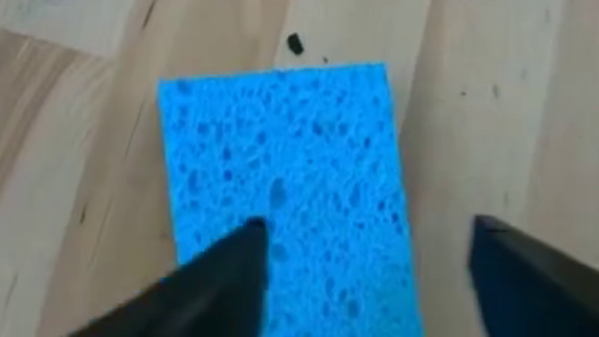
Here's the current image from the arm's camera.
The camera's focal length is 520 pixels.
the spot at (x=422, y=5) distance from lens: 16 centimetres
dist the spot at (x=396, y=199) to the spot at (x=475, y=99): 5 centimetres
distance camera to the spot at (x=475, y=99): 16 centimetres
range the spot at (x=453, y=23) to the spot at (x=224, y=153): 8 centimetres
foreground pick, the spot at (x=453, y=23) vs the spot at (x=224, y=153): the spot at (x=224, y=153)
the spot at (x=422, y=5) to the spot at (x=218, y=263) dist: 11 centimetres
